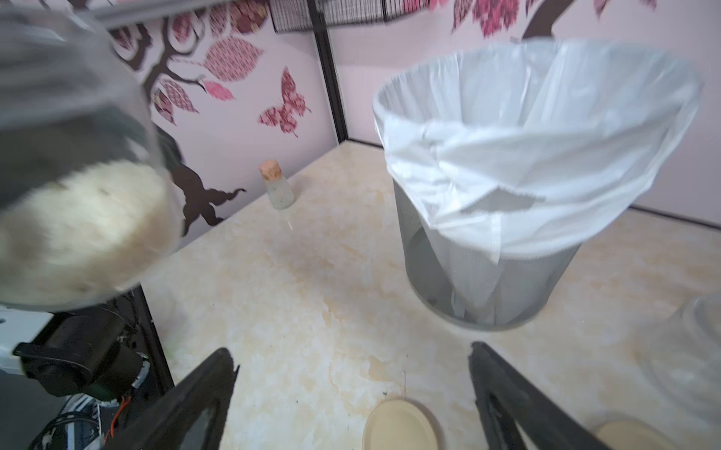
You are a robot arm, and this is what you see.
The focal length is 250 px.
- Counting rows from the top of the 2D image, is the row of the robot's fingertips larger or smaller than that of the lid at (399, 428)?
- smaller
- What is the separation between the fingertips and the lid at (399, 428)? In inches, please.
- roughly 10.8 in
